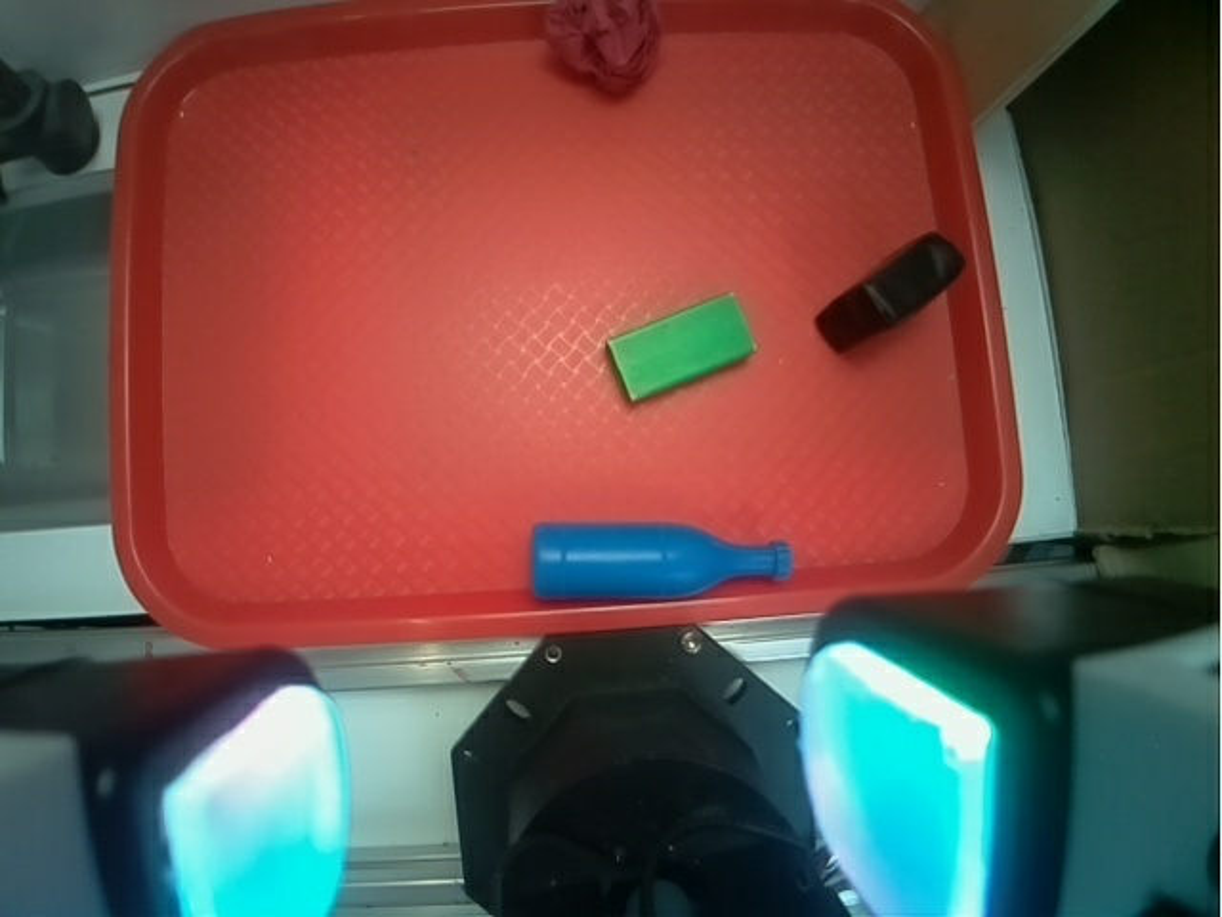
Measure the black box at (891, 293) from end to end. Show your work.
Physical size: about 6.4 cm
Edges: (828, 341), (955, 247)
Apparent size = sqrt((955 - 828)^2 + (341 - 247)^2) = 158 px
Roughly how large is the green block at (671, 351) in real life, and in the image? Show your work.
Physical size: about 6.4 cm
Edges: (618, 373), (747, 322)
Apparent size = sqrt((747 - 618)^2 + (373 - 322)^2) = 139 px
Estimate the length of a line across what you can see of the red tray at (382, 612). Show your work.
Physical size: about 40.6 cm
Edges: (111, 334), (997, 290)
Apparent size = sqrt((997 - 111)^2 + (334 - 290)^2) = 887 px
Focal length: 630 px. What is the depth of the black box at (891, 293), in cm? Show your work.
Distance from the camera = focal length * physical size / apparent size = 630 * 6.4 / 158 = 25.5 cm
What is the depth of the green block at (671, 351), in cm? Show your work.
Distance from the camera = focal length * physical size / apparent size = 630 * 6.4 / 139 = 29.0 cm
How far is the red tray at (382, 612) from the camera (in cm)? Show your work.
Distance from the camera = focal length * physical size / apparent size = 630 * 40.6 / 887 = 28.8 cm
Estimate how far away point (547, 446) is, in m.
0.287
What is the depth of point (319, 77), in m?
0.294
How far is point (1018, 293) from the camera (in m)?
0.301
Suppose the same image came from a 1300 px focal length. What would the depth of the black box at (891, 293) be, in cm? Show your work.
Distance from the camera = focal length * physical size / apparent size = 1300 * 6.4 / 158 = 52.7 cm
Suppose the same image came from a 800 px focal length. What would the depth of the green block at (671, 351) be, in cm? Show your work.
Distance from the camera = focal length * physical size / apparent size = 800 * 6.4 / 139 = 36.8 cm
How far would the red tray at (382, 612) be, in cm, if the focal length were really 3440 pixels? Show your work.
Distance from the camera = focal length * physical size / apparent size = 3440 * 40.6 / 887 = 157.5 cm
